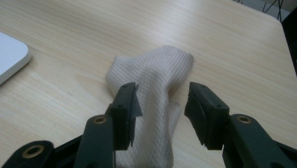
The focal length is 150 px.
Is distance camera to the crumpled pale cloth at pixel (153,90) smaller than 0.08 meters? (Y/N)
N

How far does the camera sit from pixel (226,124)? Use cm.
Depth: 7.1 centimeters.

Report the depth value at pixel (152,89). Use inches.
Pixel (152,89) sits about 5.2 inches away.

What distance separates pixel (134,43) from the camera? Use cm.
20.8 centimeters from the camera.

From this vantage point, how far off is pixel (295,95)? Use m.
That's 0.213 meters.

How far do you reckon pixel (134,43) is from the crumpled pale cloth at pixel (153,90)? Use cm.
Approximately 10.3 centimeters.

